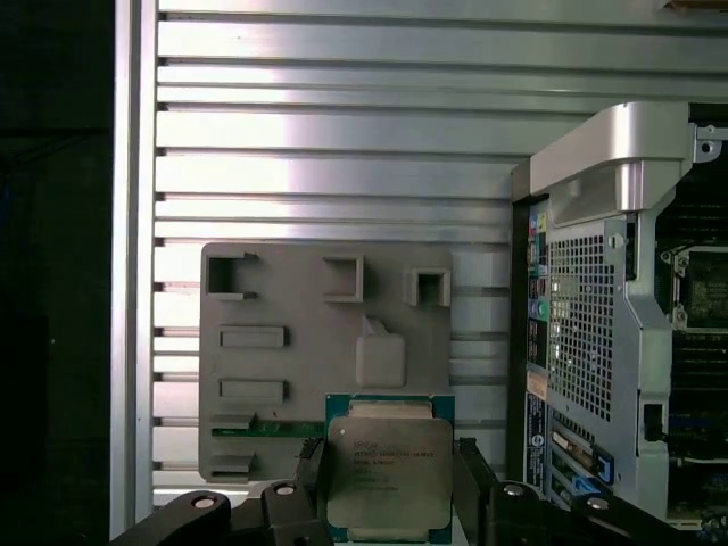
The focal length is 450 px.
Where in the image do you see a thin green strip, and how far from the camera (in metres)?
[267, 428], 0.376 metres

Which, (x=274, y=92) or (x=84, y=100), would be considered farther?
(x=84, y=100)

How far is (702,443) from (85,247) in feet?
4.367

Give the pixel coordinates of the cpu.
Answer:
[387, 471]

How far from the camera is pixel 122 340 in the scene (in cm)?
39.1

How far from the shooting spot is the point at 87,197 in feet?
3.911

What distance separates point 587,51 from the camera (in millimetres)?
398

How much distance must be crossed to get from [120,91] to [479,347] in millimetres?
386

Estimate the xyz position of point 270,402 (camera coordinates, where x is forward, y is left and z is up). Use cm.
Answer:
(37.9, 7.8, -10.3)

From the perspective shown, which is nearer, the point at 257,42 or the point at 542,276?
the point at 542,276

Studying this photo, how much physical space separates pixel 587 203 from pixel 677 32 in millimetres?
250

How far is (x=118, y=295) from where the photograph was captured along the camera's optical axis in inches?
15.39

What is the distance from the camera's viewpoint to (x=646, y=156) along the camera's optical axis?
0.754 ft

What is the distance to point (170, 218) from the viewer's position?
39.6 cm

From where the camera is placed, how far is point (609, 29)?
39.9 cm

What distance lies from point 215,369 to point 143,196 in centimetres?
16.3

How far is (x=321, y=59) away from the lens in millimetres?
393

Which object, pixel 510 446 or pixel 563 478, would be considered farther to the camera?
pixel 510 446

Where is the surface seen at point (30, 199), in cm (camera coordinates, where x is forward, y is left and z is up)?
(119.3, 89.0, 21.3)
